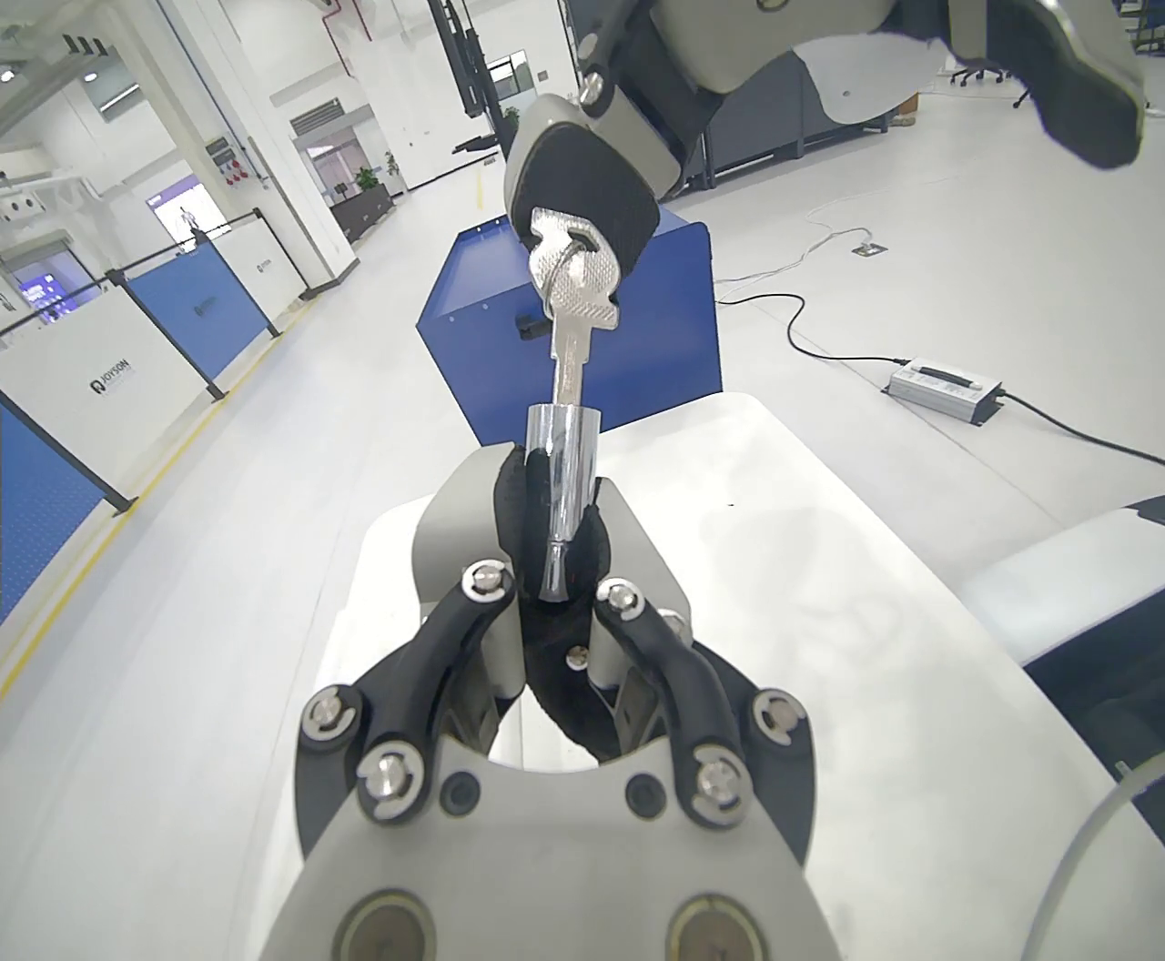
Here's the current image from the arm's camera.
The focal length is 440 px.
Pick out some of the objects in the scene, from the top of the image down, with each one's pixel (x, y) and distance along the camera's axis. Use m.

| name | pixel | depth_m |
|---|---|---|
| green potted plant | [396, 185] | 6.654 |
| gray cabinet | [355, 215] | 6.356 |
| white barrier panel | [251, 250] | 4.636 |
| blue barrier panel | [194, 296] | 3.725 |
| silver power adapter | [965, 396] | 1.134 |

